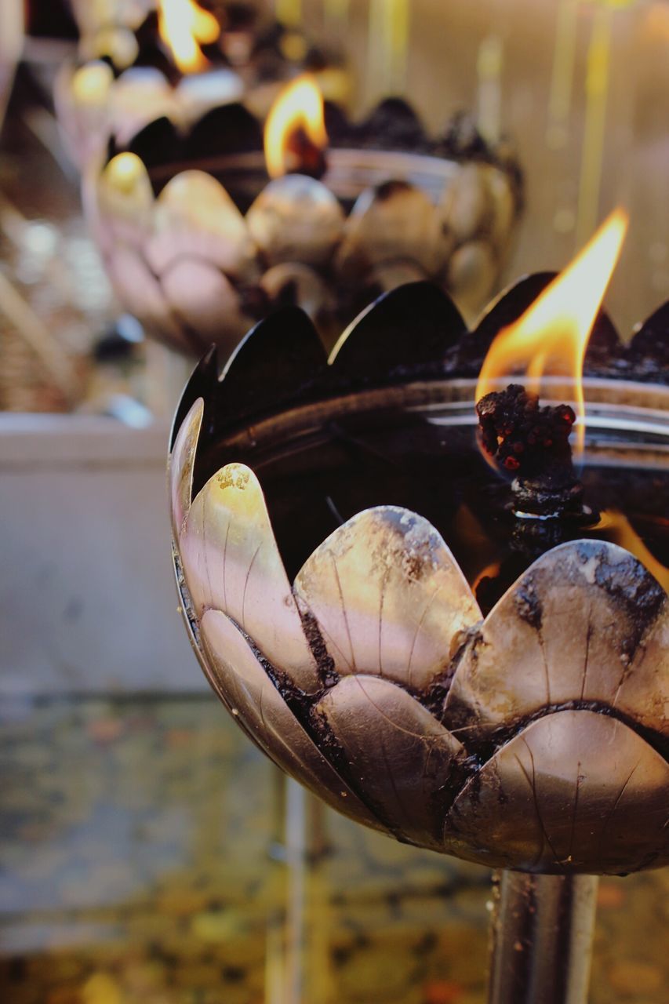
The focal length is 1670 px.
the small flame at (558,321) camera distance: 51.8 cm.
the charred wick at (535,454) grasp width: 2.5 cm.
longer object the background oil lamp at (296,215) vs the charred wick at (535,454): The background oil lamp.
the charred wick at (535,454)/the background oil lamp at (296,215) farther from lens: The background oil lamp.
